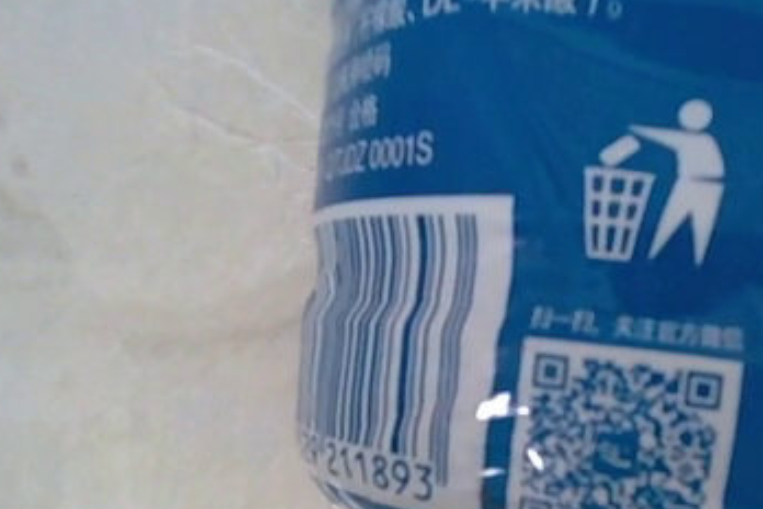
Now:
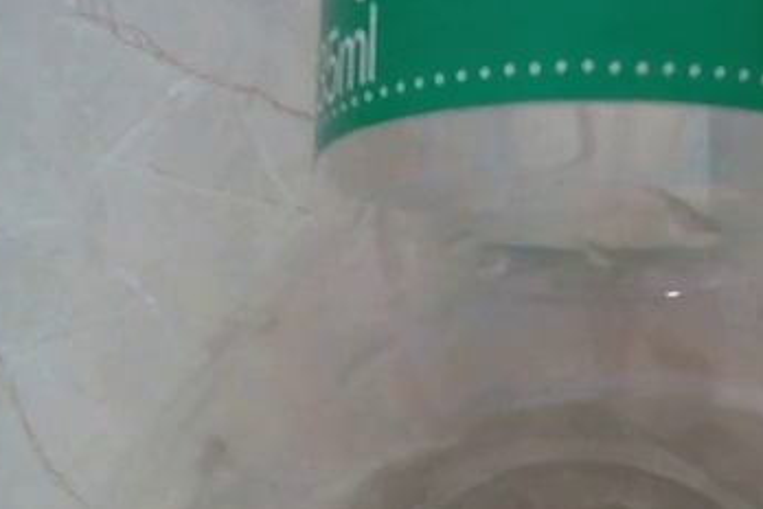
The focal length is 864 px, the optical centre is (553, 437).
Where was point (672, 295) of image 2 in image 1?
out of view
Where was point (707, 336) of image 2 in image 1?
out of view
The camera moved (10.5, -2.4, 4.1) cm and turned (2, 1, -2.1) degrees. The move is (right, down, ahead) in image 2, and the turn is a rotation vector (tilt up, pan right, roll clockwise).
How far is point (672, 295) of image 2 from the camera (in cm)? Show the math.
Same point in image 1: out of view, so can't triangulate
Depth by eye ≈ 9.3 cm
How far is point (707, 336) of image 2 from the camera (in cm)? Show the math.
Same point in image 1: out of view, so can't triangulate
Depth by eye ≈ 9.3 cm
